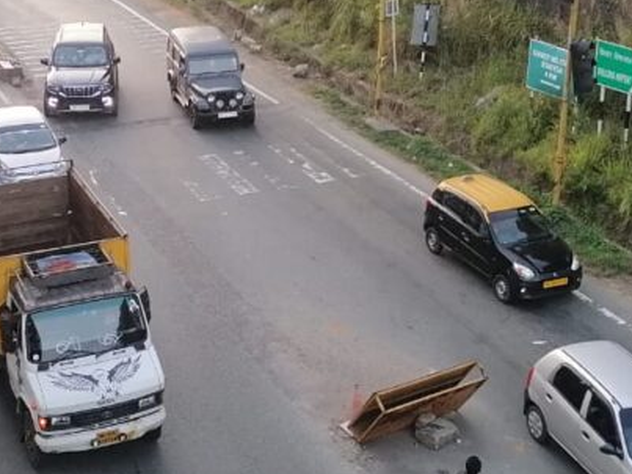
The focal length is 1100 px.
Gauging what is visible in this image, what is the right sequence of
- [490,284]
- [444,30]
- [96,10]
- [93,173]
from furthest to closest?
[96,10] > [444,30] > [93,173] > [490,284]

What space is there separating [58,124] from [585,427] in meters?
15.7

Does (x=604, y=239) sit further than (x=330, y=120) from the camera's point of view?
No

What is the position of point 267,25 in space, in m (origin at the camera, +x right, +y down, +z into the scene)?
(-1.43, -6.16, 31.72)

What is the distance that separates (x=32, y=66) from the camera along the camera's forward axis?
29622mm

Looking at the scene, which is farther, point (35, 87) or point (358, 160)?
point (35, 87)

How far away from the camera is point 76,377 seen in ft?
40.8

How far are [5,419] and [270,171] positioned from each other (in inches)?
394

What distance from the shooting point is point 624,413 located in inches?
493

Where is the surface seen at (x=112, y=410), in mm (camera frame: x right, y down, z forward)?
(-2324, 1967, 12412)

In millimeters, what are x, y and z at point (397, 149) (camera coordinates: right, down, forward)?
(1745, -1892, 23810)

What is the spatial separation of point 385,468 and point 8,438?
4.58m

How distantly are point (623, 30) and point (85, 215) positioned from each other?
12.8m

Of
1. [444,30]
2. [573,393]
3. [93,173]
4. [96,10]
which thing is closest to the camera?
[573,393]

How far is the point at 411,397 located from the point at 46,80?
50.2ft

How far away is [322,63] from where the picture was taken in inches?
1127

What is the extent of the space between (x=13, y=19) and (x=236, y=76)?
12.7 metres

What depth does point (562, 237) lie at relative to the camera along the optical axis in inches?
735

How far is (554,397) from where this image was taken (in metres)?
13.5

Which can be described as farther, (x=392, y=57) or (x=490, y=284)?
(x=392, y=57)

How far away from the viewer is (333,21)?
29857 mm

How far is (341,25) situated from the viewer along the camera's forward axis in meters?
29.3

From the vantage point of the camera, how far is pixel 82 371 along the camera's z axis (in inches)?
493
